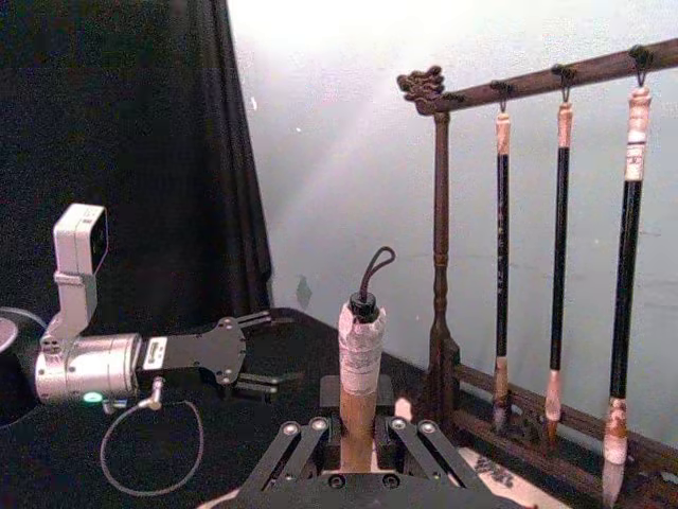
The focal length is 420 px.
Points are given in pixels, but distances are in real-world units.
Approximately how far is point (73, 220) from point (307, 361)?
1.437ft

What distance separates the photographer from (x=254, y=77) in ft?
2.905

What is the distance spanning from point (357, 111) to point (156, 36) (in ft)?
1.761

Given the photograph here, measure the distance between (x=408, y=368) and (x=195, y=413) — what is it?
11.67 inches

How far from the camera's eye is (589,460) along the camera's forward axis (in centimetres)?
39.6

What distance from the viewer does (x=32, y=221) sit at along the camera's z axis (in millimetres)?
797

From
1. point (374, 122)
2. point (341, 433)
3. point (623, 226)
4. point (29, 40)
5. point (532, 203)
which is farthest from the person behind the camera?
point (29, 40)

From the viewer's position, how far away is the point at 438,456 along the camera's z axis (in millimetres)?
120

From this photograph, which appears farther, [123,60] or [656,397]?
[123,60]

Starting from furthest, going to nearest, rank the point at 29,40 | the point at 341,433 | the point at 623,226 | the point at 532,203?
1. the point at 29,40
2. the point at 532,203
3. the point at 623,226
4. the point at 341,433

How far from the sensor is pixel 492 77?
1.442ft

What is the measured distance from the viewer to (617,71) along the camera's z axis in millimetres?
240

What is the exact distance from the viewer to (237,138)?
94.3 cm

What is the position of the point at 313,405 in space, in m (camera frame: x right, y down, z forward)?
(-0.030, 0.193, 0.532)

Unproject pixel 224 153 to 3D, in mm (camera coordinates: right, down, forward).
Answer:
(-251, -227, 931)

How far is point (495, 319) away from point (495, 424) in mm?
171

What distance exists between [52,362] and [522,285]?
45.8 cm

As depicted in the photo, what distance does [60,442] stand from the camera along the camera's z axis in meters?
0.502

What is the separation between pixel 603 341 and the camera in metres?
0.390

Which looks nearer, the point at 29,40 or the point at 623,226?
the point at 623,226

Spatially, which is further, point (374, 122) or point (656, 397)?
point (374, 122)

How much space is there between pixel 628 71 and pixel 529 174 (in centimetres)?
19.1

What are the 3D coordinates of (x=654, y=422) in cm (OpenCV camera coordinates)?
(28.1, 14.8, 36.6)
